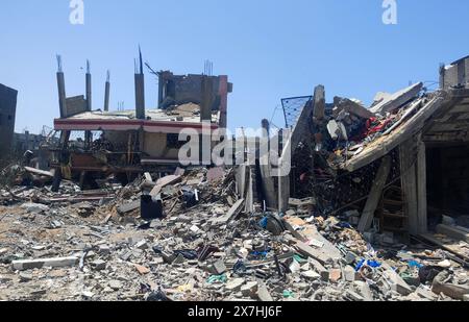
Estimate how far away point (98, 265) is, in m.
6.81
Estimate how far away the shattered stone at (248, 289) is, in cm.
571.1
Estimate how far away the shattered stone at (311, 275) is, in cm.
640.2
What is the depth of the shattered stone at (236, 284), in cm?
593.6
